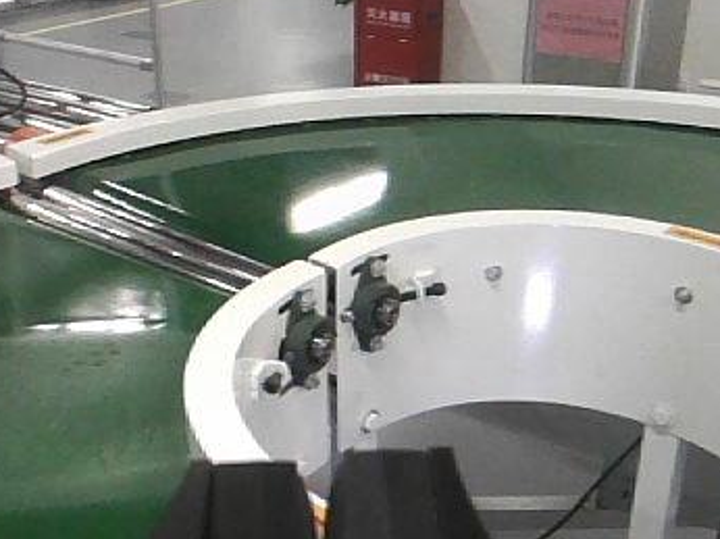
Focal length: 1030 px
Which one is more in the foreground, point (369, 371) or point (535, 194)? -> Point (369, 371).
Could you check which is nearer to the camera, point (392, 492) or point (315, 148)? -> Point (392, 492).
Which is more close to camera, point (540, 1) or point (36, 150)? -> Point (36, 150).
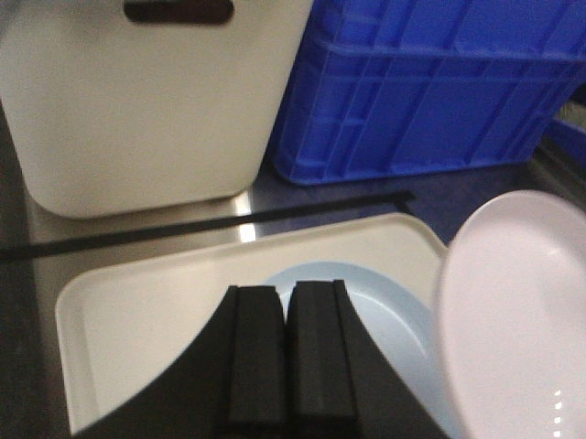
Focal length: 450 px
Which one is more in the foreground, the tray seen at (166, 293) or point (327, 364)? -> Point (327, 364).
Could you check which is nearer to the camera, point (13, 93) or point (164, 117)? -> Point (13, 93).
Which is more close to camera, the light blue plate seen at (385, 312) or point (551, 346)? -> Point (551, 346).
